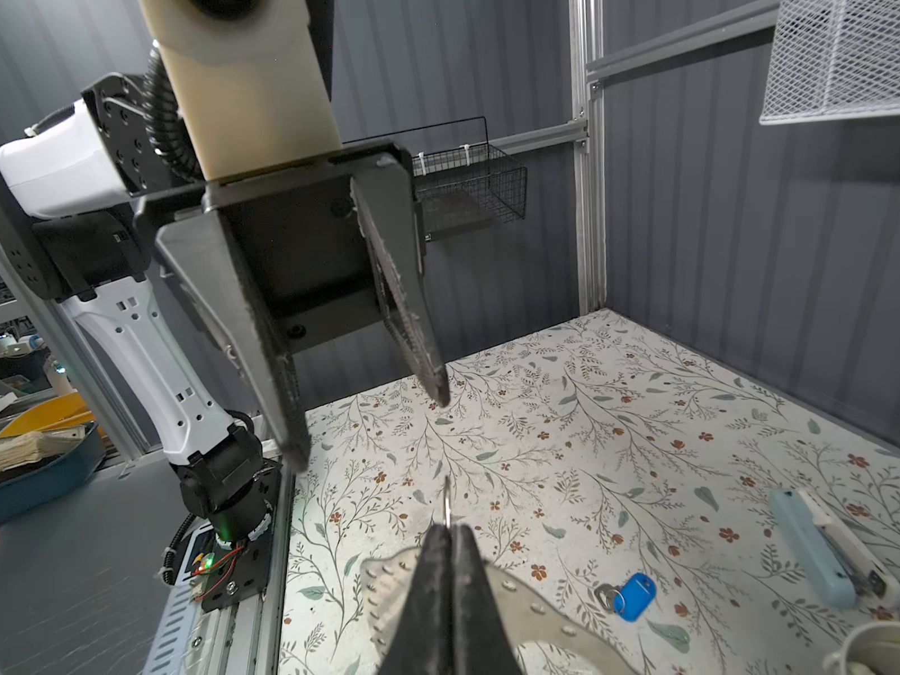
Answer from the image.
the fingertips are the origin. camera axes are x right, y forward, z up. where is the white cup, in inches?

(10.2, 5.1, -4.9)

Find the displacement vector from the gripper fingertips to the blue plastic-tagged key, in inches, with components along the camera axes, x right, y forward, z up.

(6.9, 10.3, -7.4)

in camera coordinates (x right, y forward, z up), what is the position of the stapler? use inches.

(13.4, 12.8, -7.8)

